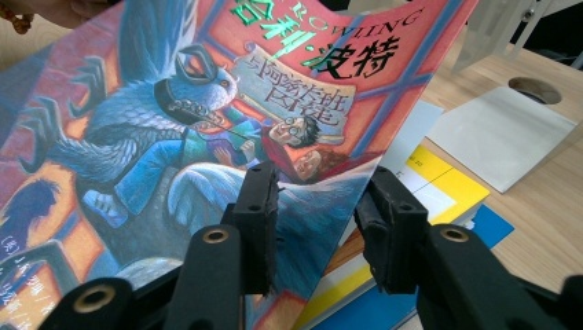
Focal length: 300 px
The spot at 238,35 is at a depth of 163 millimeters.
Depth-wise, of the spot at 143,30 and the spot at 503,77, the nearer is the spot at 143,30.
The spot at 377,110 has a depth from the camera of 99 millimeters.
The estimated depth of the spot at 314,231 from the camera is 93 millimeters.
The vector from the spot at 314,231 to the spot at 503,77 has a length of 345 millimeters.
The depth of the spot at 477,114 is 278 millimeters.
